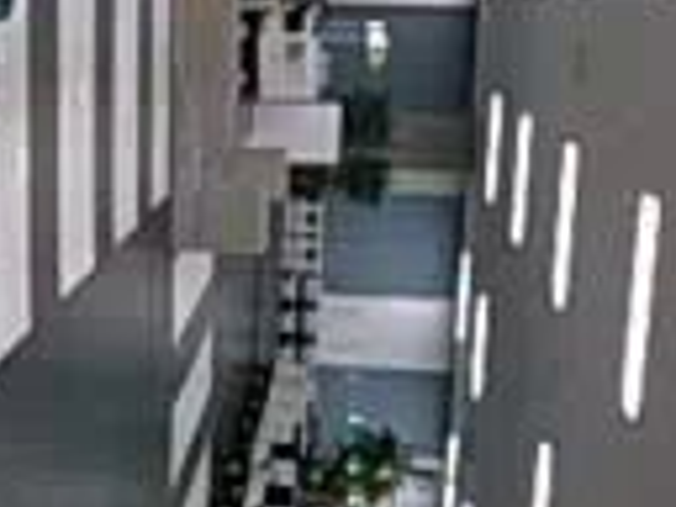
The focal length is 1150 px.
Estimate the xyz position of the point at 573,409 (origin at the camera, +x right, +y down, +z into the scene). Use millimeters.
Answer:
(1553, 1059, 8171)

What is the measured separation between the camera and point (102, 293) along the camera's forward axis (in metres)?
4.89

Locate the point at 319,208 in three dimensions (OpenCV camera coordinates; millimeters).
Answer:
(-245, -486, 12432)

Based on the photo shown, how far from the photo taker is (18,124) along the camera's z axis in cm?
349.1

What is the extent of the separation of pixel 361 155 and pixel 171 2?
602.2 cm

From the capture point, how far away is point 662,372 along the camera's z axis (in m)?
6.18

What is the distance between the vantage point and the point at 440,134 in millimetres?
12198

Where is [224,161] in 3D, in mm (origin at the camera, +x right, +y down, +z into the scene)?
(-781, -620, 7649)

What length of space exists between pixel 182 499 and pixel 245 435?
317.6 centimetres

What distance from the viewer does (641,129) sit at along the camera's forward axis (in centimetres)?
679.8

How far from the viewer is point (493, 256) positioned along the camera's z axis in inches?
455.02

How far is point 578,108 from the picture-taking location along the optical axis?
337.25 inches

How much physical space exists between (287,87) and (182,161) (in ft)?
10.08

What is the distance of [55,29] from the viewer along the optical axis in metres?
3.85

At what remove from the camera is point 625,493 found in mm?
6731
